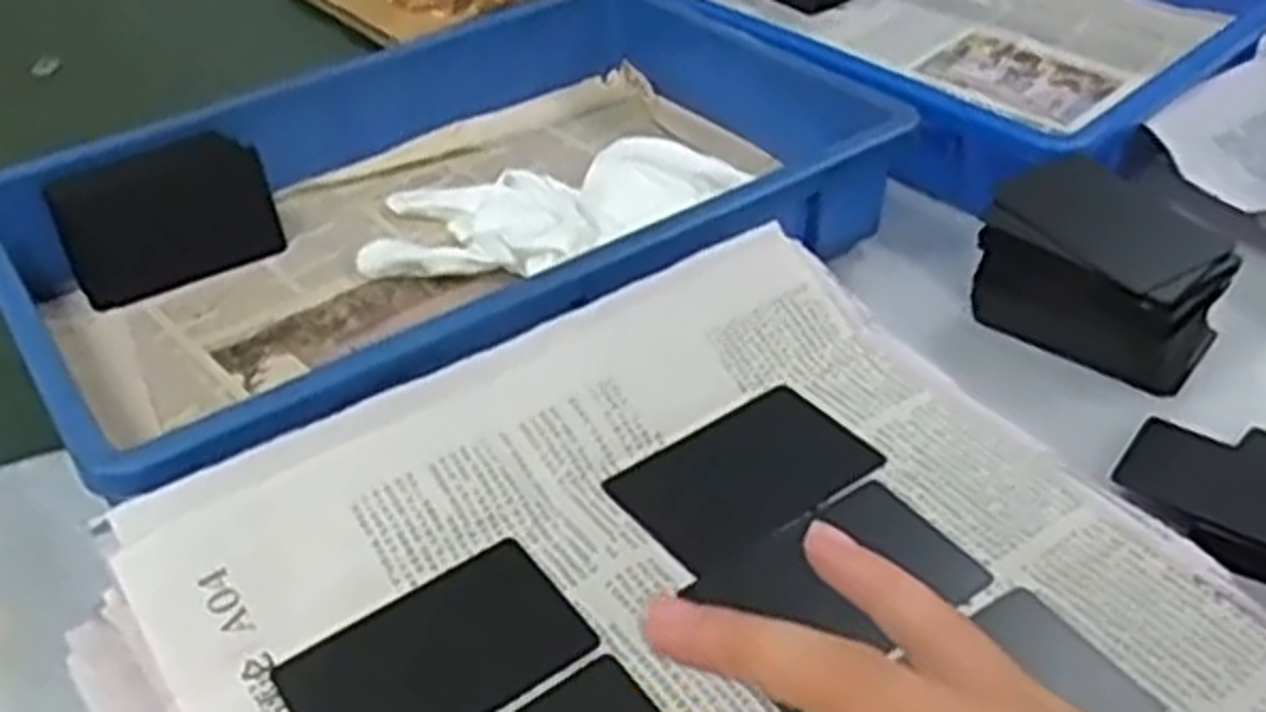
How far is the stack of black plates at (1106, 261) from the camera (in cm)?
51.9
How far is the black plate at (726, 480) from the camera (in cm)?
42.5
